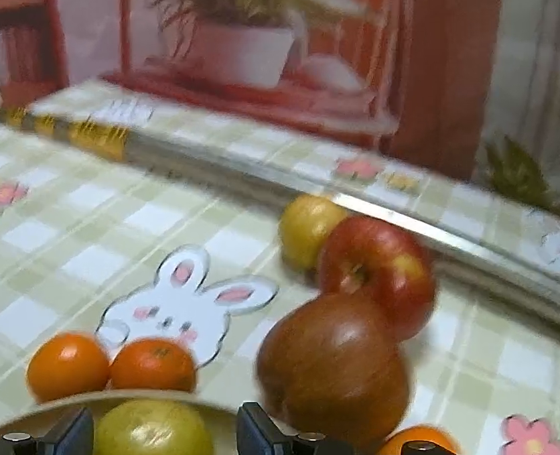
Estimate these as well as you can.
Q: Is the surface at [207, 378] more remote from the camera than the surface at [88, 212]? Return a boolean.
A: False
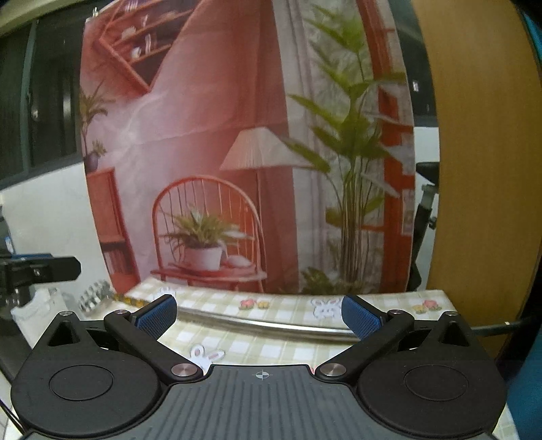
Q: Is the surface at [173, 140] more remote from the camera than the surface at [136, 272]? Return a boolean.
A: False
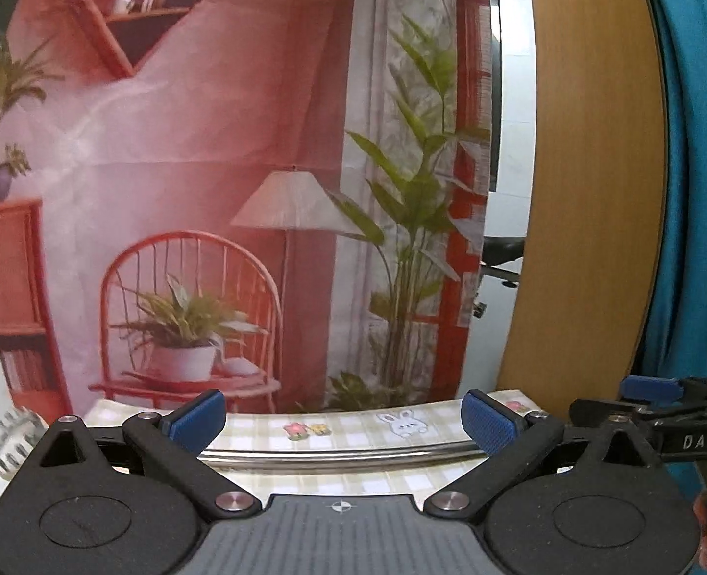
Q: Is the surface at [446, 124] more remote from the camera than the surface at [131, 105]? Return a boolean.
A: True
